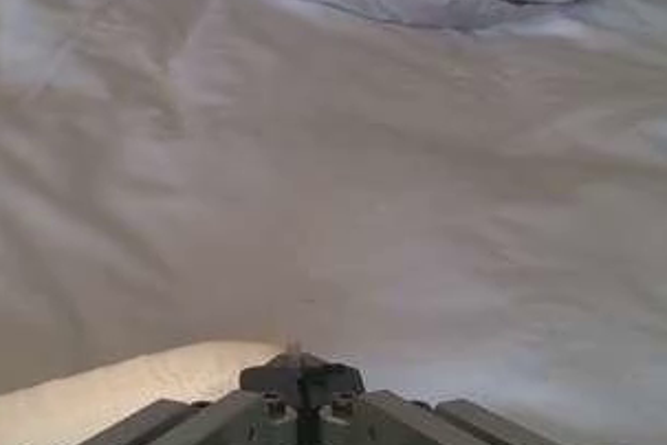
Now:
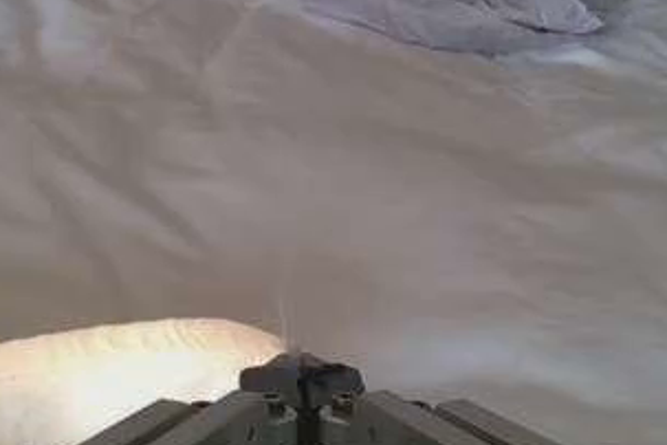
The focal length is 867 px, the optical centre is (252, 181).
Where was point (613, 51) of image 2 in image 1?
[594, 20]
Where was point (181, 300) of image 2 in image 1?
[147, 337]
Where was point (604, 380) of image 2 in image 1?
[594, 402]
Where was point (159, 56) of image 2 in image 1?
[121, 55]
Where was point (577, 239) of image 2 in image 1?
[563, 240]
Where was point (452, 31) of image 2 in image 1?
[427, 8]
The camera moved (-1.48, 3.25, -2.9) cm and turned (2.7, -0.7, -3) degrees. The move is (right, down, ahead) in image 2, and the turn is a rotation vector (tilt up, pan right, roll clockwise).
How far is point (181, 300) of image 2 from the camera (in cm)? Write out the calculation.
Same point in image 1: (147, 337)
Lens distortion: small
Without the rotation = (147, 337) rotated by (-2.7, 0.7, 3) degrees = (148, 374)
Shift in y = 374 − 300 = 74 px
Pixels from centre = 374 − 181 = 193 px
Depth = (focal length × move down − pixels from centre × move ahead) / shift = (867 × 3.25 − 193 × (-2.9)) / 74 = (2817.75 − (-559.7)) / 74 = 3377.45 / 74 = 45.6 cm
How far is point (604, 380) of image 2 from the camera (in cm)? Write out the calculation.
Same point in image 1: (594, 402)
Lens distortion: small
Without the rotation = (594, 402) rotated by (-2.7, 0.7, 3) degrees = (598, 466)
Shift in y = 466 − 380 = 86 px
Pixels from centre = 466 − 181 = 285 px
Depth = (focal length × move down − pixels from centre × move ahead) / shift = (867 × 3.25 − 285 × (-2.9)) / 86 = (2817.75 − (-826.5)) / 86 = 3644.25 / 86 = 42.4 cm
